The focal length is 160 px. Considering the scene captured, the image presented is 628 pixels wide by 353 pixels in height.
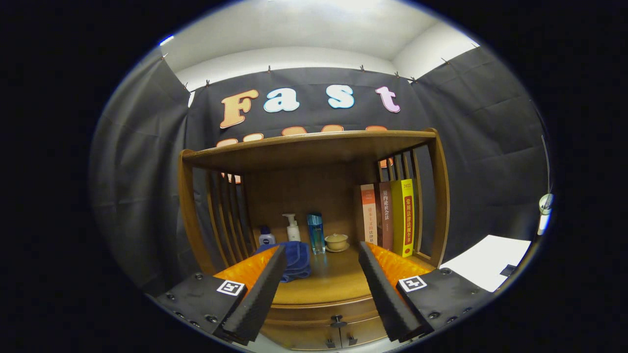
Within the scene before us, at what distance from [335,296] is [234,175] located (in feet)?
1.73

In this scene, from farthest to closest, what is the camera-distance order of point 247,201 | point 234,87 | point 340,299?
point 234,87 → point 247,201 → point 340,299

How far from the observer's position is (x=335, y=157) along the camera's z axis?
0.46 meters

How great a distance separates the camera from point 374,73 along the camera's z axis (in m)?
1.00

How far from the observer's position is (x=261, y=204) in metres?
0.60

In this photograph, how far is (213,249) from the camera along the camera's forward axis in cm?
82.1

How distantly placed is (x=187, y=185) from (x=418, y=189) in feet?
1.85

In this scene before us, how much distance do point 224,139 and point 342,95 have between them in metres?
0.86

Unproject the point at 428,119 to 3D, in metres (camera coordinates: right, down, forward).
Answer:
(0.876, -0.582, 0.966)

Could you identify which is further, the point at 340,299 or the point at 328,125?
the point at 328,125

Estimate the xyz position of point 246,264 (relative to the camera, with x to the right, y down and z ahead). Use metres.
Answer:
(-0.055, 0.071, 0.099)

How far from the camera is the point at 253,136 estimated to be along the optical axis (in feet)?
2.91

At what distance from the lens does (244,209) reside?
561mm

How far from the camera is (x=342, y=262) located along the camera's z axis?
461mm

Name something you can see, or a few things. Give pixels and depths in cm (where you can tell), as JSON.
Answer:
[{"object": "small dark knob", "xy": [337, 322]}, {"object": "folded blue cloth", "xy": [294, 262], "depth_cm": 38.8}, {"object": "saucer", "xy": [344, 248], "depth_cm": 53.3}, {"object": "wooden shelf", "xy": [309, 147], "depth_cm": 31.6}, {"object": "tall blue bottle", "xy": [316, 233], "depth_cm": 55.1}, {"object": "white pump bottle", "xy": [293, 228], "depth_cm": 56.3}]

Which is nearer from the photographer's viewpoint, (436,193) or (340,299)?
(340,299)

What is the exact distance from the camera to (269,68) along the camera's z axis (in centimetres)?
90.6

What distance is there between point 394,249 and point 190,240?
0.57 metres
